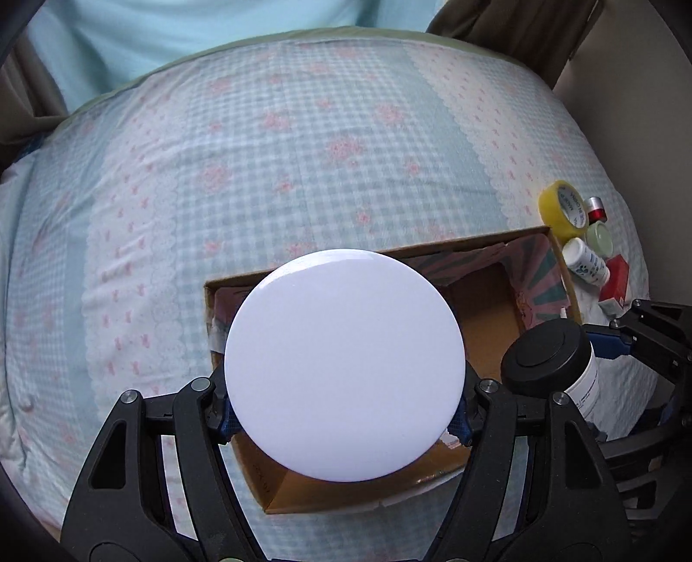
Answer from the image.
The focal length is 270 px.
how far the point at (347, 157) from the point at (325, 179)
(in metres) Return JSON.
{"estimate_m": 0.045}

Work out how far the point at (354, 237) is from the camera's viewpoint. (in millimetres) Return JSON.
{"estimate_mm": 292}

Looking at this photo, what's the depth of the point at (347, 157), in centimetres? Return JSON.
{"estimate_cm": 32.2}

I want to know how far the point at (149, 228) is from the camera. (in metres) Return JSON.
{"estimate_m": 0.271}

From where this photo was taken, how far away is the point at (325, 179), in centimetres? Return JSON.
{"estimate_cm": 30.9}

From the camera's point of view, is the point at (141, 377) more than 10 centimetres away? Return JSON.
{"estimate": true}

